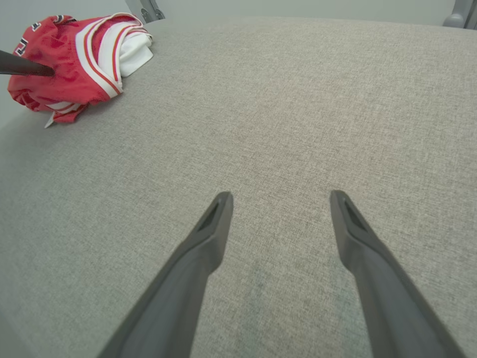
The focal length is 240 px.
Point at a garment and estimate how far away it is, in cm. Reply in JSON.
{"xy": [73, 59], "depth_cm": 28.0}
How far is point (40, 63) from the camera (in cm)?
26.5
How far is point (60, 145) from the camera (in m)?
0.278
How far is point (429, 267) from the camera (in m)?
0.134
